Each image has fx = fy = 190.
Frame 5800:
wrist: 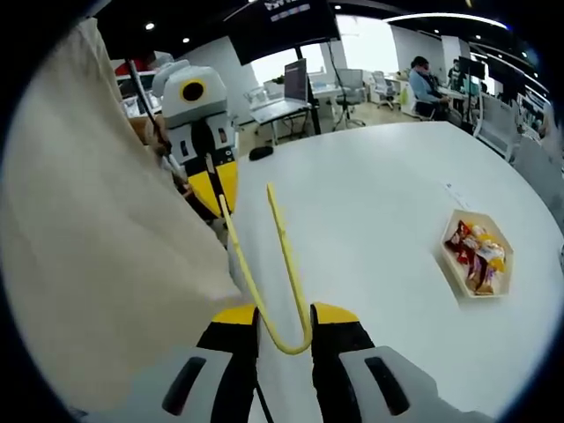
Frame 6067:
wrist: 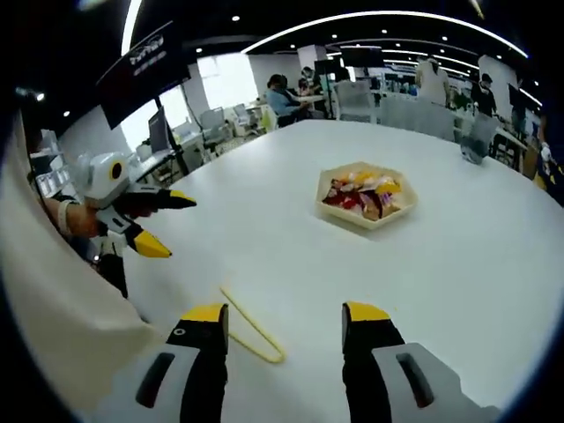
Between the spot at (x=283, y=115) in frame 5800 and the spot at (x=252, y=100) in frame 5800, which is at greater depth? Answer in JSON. {"value": "spot at (x=252, y=100) in frame 5800"}
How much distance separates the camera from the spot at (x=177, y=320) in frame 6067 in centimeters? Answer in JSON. {"value_cm": 21.9}
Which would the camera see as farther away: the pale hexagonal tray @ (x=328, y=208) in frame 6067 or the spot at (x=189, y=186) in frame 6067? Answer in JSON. {"value": "spot at (x=189, y=186) in frame 6067"}
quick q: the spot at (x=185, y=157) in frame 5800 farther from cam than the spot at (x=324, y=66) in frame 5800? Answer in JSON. {"value": false}
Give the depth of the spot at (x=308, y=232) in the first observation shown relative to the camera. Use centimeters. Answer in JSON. {"value_cm": 37.1}
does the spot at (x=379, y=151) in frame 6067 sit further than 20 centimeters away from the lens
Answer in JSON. {"value": true}
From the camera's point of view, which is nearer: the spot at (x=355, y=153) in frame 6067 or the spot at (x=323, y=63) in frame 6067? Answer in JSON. {"value": "spot at (x=355, y=153) in frame 6067"}
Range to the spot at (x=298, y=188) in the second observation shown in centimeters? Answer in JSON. {"value_cm": 43.7}
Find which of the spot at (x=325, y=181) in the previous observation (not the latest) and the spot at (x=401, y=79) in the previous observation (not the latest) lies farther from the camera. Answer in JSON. {"value": "spot at (x=401, y=79) in the previous observation (not the latest)"}
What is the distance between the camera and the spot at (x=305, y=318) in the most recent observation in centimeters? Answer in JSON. {"value_cm": 20.3}
